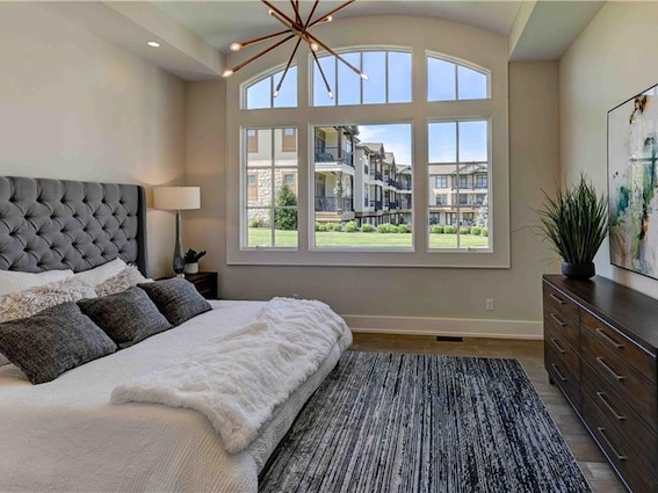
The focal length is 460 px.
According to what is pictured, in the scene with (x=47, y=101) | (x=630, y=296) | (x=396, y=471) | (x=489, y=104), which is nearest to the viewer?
(x=396, y=471)

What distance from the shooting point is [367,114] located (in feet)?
16.7

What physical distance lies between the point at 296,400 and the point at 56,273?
74.4 inches

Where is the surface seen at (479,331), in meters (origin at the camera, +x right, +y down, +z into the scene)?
(1.59, 0.90, 4.96)

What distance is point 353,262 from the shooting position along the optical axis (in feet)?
16.9

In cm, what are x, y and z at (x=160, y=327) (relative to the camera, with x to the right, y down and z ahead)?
(-108, 52, 295)

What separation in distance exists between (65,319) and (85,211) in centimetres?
146

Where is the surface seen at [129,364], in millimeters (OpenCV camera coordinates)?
(-1005, 596, 2299)

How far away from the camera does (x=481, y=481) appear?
7.40 ft

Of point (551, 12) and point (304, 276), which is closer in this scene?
point (551, 12)

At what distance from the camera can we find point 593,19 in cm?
371

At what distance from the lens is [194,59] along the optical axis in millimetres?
4609

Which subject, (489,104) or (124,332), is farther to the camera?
(489,104)

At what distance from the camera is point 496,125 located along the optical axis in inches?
192

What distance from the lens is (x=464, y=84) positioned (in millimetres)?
4978

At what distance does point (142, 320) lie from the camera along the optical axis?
282cm

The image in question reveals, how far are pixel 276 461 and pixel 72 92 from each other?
312 cm

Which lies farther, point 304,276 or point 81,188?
point 304,276

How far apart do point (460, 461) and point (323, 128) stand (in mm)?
3829

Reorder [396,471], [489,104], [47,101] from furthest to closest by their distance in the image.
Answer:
1. [489,104]
2. [47,101]
3. [396,471]

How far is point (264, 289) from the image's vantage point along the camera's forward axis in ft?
17.5

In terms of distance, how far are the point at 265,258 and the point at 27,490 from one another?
12.2 ft

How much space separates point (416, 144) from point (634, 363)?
11.4ft
